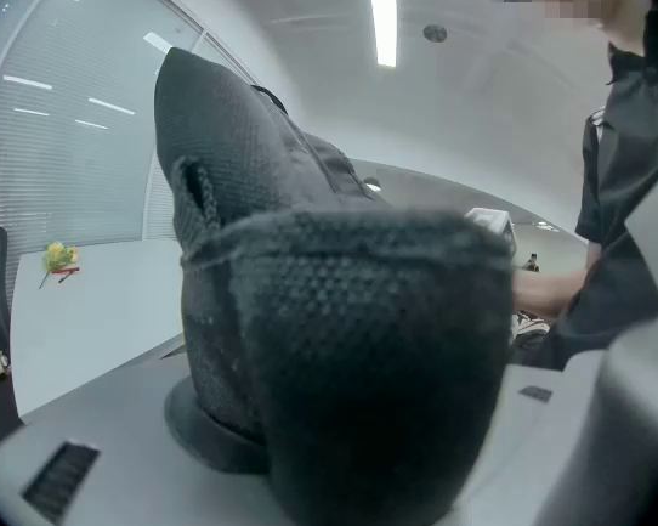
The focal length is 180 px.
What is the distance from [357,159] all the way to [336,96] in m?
1.240

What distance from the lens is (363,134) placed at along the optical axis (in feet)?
8.118

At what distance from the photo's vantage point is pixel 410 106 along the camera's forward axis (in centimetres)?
216.2

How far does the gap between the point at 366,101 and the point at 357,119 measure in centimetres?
36.7

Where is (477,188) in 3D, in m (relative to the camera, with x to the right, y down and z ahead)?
(2.326, -1.113, 2.290)

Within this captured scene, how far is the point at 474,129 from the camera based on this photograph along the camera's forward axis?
203.7 cm

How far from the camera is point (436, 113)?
2100 millimetres

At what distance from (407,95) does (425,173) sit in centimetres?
129.1

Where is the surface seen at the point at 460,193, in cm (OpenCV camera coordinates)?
(221.0, -112.2, 258.2)

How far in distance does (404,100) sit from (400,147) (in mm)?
810

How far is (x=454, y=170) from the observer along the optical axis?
2.317 m

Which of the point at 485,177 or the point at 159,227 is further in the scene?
the point at 485,177

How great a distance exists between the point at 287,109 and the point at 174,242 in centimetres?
216.3

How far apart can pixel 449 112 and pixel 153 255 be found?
391.0cm

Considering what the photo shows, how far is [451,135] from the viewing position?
2.174 meters

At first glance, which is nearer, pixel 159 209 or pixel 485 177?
pixel 159 209

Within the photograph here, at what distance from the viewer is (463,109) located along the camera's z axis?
6.480 ft

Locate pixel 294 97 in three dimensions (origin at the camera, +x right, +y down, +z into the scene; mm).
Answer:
(-457, -2287, 1957)

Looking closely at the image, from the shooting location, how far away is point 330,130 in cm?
253.9

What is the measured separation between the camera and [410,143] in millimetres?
2371

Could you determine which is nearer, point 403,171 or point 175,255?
point 175,255
